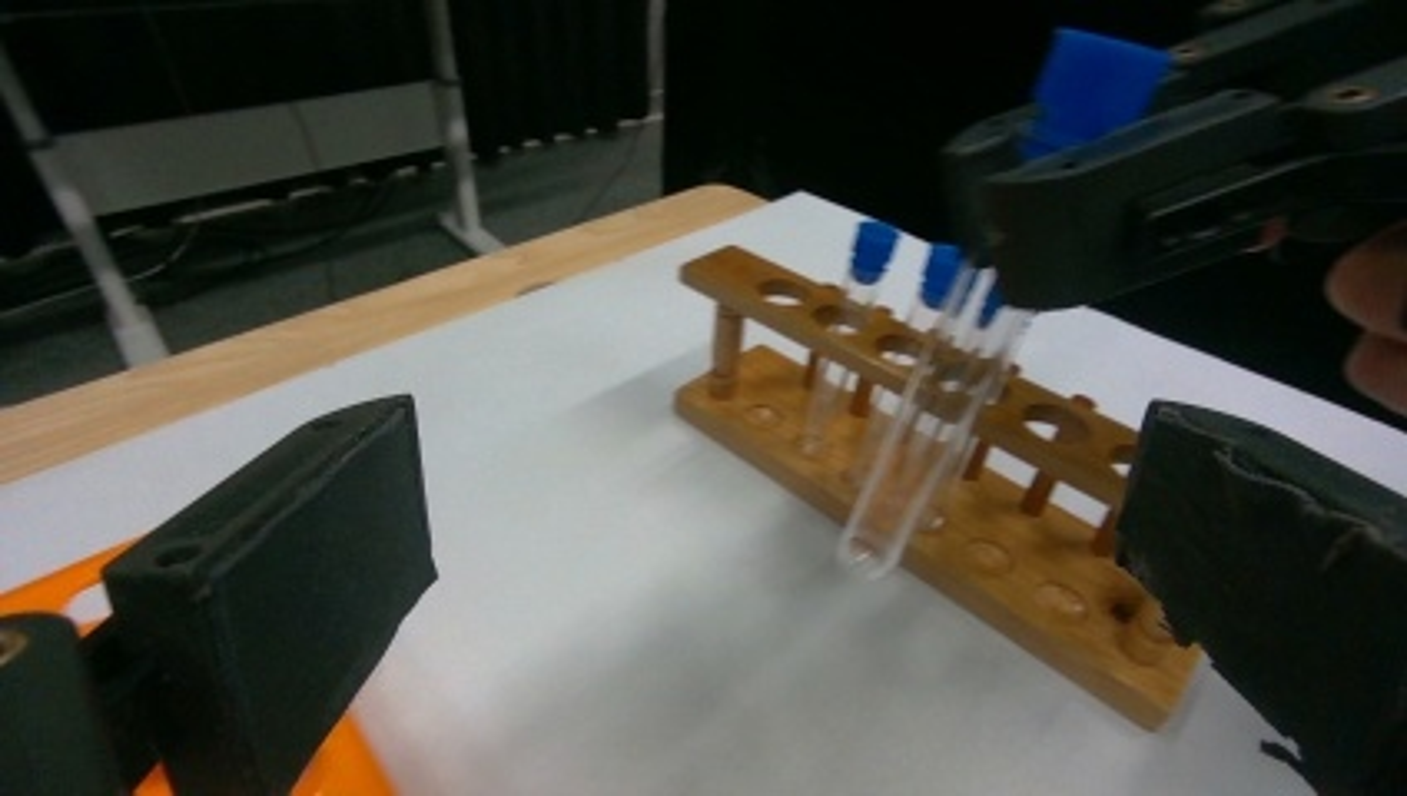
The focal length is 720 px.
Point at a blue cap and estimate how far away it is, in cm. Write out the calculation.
Location: (1100, 74)
Opposite edges: (1035, 90), (1142, 114)
Apparent span = sqrt((1142 - 1035)^2 + (114 - 90)^2) = 110 px
Physical span: about 1.6 cm
Depth = focal length * physical span / apparent span = 720 * 1.6 / 110 = 10.5 cm
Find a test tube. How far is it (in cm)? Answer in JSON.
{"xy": [877, 237], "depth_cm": 26.4}
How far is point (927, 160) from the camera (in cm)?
108.5
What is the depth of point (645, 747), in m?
0.236
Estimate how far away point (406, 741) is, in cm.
23.3
